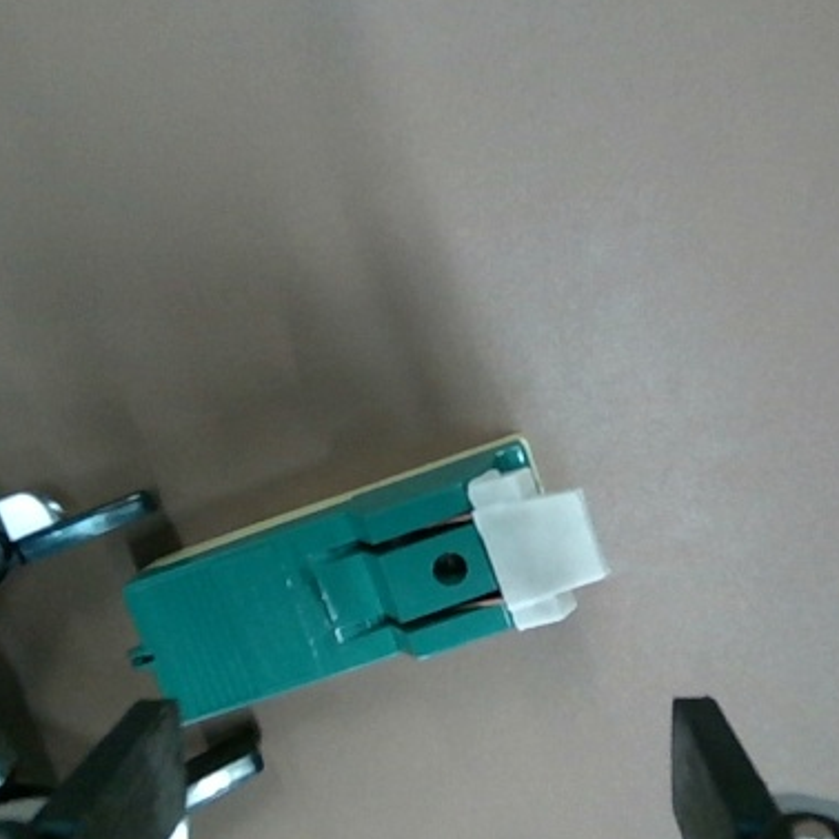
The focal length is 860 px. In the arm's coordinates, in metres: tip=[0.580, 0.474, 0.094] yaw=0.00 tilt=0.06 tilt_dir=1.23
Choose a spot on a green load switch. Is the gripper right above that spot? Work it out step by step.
Green load switch: at (449, 553)
Going straight down, the gripper lands at: (434, 638)
Error right in the picture ≈ 0.004 m
Error up in the picture ≈ 0.021 m
Picture right, in the arm's axes = (cos(yaw), sin(yaw)) = (cos(0.00), sin(0.00)) = (1.000, 0.000)
Picture up, in the arm's axes = (-sin(yaw), cos(yaw)) = (0.000, 1.000)
Move = error right × picture right + error up × picture up = 0.004 × (1.000, 0.000) + 0.021 × (0.000, 1.000) = (0.004, 0.021) m
Target = tip + move = (0.580, 0.474) + (0.004, 0.021) = (0.584, 0.495) m
Length of the move = √(0.004² + 0.021²) = 0.021 m
Lined up (within 0.02 m)? 0.021 ≥ 0.02, so no
